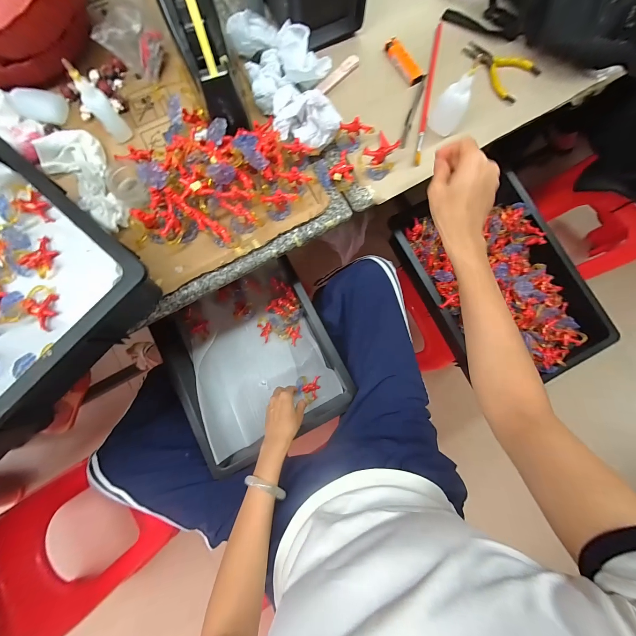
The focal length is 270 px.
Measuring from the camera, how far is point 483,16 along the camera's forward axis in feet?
1.54

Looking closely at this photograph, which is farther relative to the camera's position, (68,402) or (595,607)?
(68,402)

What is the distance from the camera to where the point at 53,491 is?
0.73 metres

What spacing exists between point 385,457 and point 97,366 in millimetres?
1053

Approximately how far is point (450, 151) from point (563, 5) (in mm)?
361

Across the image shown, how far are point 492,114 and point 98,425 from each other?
58.53 inches

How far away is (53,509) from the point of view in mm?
705

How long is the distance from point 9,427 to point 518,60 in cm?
88.1

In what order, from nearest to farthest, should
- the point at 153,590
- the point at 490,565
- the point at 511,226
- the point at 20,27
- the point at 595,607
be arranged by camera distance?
the point at 595,607
the point at 490,565
the point at 20,27
the point at 511,226
the point at 153,590

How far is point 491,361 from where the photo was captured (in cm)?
31.7

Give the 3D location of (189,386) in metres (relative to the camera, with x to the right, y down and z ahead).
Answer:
(-0.258, 0.137, 0.547)

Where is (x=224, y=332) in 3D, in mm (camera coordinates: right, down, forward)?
(-209, 32, 605)

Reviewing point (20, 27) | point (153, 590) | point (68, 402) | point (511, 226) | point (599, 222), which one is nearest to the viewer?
point (20, 27)

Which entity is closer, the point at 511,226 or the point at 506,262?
the point at 506,262

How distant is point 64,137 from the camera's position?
408mm

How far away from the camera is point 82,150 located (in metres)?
0.39

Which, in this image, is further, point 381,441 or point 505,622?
point 381,441

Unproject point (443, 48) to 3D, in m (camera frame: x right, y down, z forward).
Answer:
(0.213, -0.457, 0.460)

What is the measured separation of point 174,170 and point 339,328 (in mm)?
382

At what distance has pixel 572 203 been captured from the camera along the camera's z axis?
95.2cm

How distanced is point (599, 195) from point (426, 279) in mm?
812

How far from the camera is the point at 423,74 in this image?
44.9cm

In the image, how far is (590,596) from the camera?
16.6 cm
